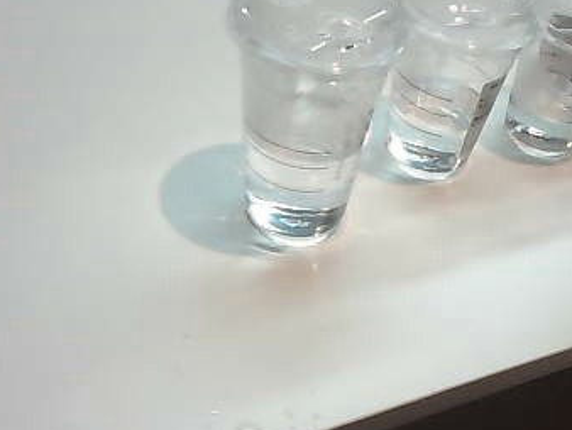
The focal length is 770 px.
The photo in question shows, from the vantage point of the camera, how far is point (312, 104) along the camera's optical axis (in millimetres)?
394

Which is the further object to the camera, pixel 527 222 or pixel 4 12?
pixel 4 12

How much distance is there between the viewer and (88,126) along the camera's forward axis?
1.816ft

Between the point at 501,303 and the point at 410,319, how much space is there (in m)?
0.063

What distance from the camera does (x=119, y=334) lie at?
17.15 inches

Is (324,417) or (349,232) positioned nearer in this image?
(324,417)

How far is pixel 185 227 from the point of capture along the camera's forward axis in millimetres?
494

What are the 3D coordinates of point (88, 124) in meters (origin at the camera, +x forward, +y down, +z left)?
(0.553, -0.062, 0.132)

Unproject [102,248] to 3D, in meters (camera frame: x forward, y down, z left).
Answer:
(0.477, 0.020, 0.107)

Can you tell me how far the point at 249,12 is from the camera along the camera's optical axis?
39.8 centimetres

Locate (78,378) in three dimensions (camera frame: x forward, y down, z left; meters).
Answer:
(0.414, 0.084, 0.105)

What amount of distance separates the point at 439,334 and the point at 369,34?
18.0cm

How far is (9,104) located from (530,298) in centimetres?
37.5

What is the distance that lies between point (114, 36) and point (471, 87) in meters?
0.296

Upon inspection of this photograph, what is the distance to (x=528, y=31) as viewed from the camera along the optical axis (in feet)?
1.561

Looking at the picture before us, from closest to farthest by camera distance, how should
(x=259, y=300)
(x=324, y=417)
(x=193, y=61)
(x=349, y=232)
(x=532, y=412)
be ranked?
(x=324, y=417) < (x=259, y=300) < (x=349, y=232) < (x=193, y=61) < (x=532, y=412)

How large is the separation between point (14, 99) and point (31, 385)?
9.16 inches

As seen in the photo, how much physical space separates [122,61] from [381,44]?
0.902 feet

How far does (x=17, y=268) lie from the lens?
46.2cm

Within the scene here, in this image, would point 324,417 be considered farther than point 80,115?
No

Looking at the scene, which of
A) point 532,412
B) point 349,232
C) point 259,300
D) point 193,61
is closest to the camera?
point 259,300

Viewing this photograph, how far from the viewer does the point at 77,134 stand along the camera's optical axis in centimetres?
54.5

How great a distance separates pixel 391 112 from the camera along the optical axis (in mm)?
535
